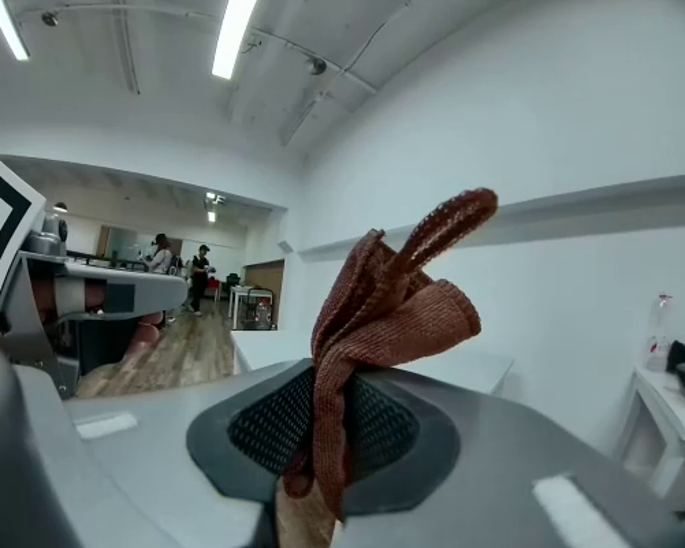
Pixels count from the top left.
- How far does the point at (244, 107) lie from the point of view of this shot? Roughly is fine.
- ~6ft
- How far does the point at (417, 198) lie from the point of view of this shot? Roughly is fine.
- ~4ft
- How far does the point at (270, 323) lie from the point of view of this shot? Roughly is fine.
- ~10ft
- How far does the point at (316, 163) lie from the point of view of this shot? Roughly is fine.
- ~8ft
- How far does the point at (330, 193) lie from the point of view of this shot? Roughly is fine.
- ~7ft
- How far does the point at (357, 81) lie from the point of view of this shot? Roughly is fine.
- ~5ft
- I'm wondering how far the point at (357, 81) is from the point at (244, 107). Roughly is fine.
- ~5ft
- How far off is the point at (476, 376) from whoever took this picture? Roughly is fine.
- ~2ft
